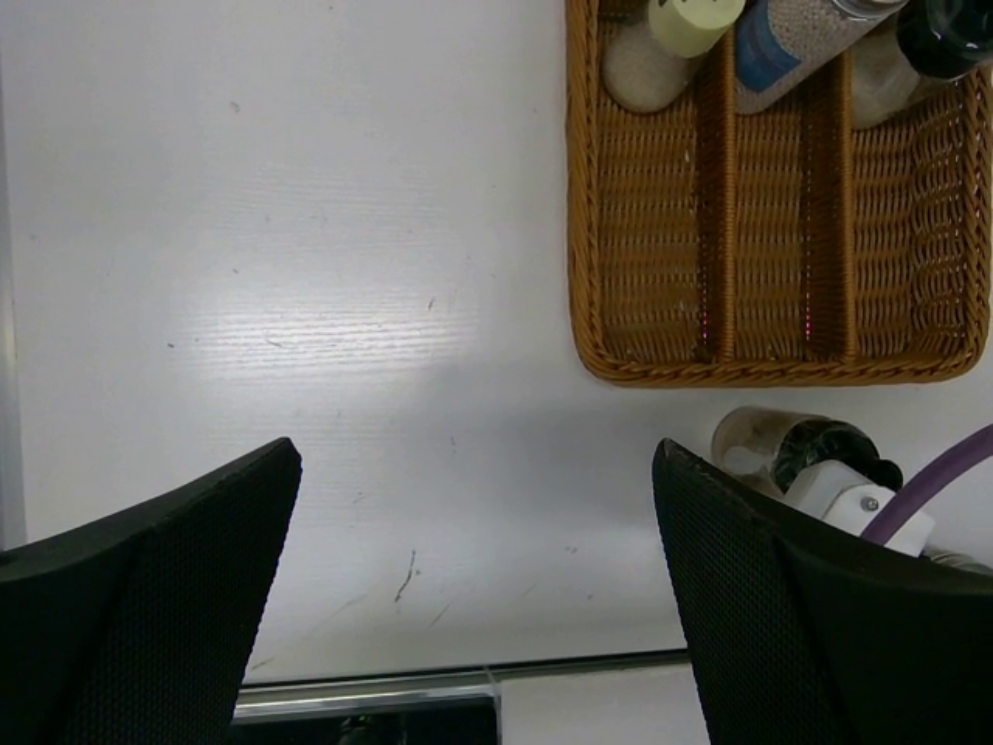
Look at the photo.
the blue bottle label @ (764,62) left-right relation to gripper: right
the brown wicker basket @ (781,247) forward offset from the gripper tips along the gripper's axis (centimetres): 29.2
fingers to the blue bottle label @ (764,62) forward along the approach axis (centimetres): 32.4
the brown wicker basket @ (781,247) left/right from fingers (centimetres; count left as positive): -22.1
